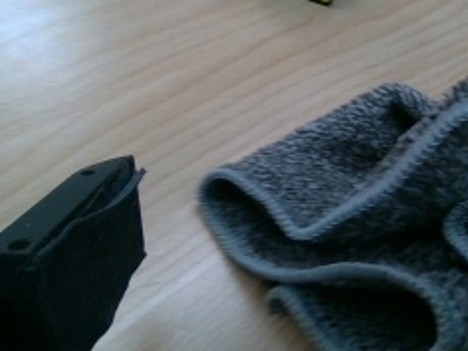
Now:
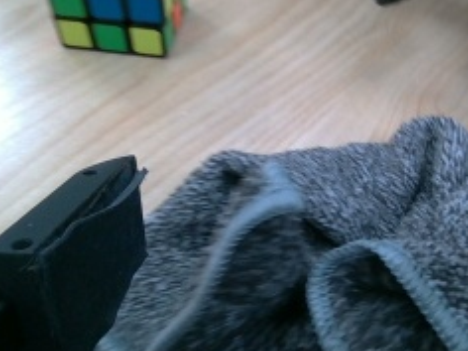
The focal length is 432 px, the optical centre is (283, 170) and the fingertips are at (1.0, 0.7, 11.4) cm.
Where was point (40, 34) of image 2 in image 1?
out of view
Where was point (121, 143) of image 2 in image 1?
[293, 75]
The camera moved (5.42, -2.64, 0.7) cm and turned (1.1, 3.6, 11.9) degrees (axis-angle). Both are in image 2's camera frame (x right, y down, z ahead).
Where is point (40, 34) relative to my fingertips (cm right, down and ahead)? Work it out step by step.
In image 1: out of view, so can't triangulate
Estimated depth ≈ 23.1 cm
Right of the camera ≈ -13.1 cm
Down from the camera ≈ -7.4 cm
Offset = (right, down, depth) − fingertips = (-13.1, -7.4, 23.1) − (1.0, 0.7, 11.4) = (-14.1, -8.1, 11.7) cm
Between the fingers? no
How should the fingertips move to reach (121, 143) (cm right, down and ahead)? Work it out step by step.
In image 1: (293, 75)
Lens distortion: small
Corrected for the turn = (293, 75) rotated by (-1.1, -3.6, -11.9) degrees = (247, 86)
Disparity in x = 247 − 121 = 126 px
Pixels from centre = 247 − 283 = -36 px
Depth = (focal length × move right − pixels from centre × move ahead) ÷ disparity = (432 × 5.42 − (-36) × 0.7) ÷ 126 = (2341.44 − (-25.2)) ÷ 126 = 2366.64 ÷ 126 = 18.8 cm
Right of the camera = (x − centre x) × depth ÷ focal length = (121 − 283) × 18.8 ÷ 432 = -7.0 cm
Down from the camera = (y − centre y) × depth ÷ focal length = (143 − 170) × 18.8 ÷ 432 = -1.2 cm
Offset = (right, down, depth) − fingertips = (-7.0, -1.2, 18.8) − (1.0, 0.7, 11.4) = (-8.0, -1.9, 7.4) cm
Between the fingers? no
